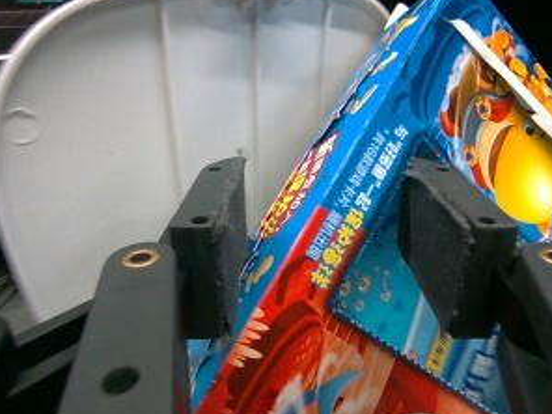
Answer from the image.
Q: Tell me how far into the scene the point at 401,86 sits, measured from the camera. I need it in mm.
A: 127 millimetres
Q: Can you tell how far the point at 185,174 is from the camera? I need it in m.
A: 0.136 metres
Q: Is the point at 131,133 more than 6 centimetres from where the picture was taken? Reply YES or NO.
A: YES
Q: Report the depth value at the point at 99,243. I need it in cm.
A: 12.3 centimetres
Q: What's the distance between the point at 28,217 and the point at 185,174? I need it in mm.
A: 46 millimetres
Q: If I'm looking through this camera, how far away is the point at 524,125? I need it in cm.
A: 16.2 centimetres
